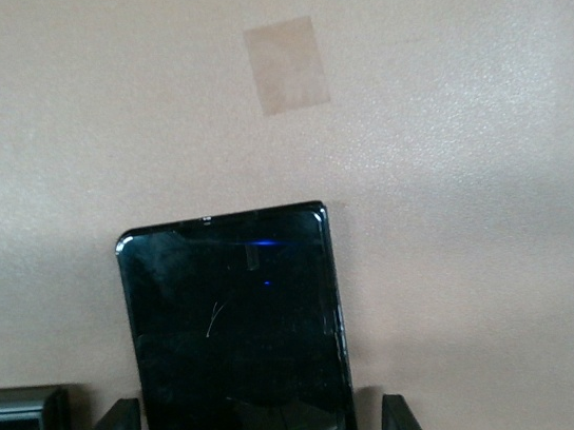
Q: Fingertips to the phone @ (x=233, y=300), what's the distance? Give it in inches.
A: 2.2
